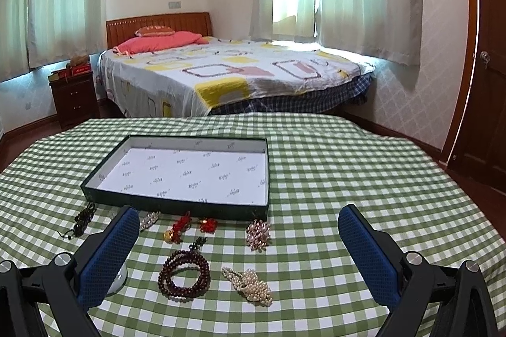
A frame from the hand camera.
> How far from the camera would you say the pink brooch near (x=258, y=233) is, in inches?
Depth: 12.3in.
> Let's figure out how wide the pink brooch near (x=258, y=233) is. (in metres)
Roughly 0.035m.
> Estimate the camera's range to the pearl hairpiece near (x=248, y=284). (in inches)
Looks like 9.4in.
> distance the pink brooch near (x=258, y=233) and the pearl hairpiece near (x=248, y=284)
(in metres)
Roughly 0.084m in a straight line.
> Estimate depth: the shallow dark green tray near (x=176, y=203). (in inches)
I'd say 13.5in.
